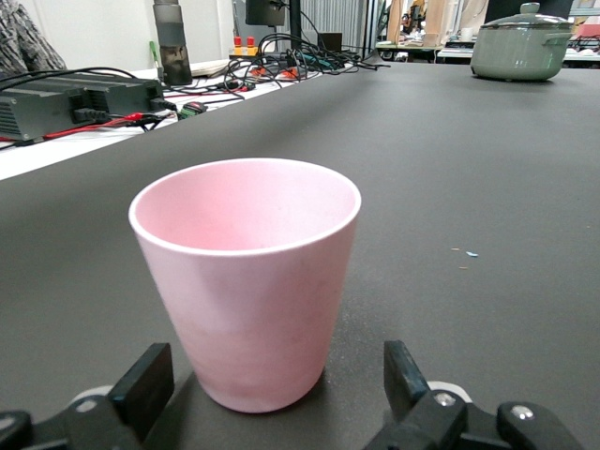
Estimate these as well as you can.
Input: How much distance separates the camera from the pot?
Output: Approx. 972 mm
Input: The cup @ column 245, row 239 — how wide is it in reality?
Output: Approx. 64 mm
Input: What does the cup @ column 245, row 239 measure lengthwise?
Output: Approx. 97 mm
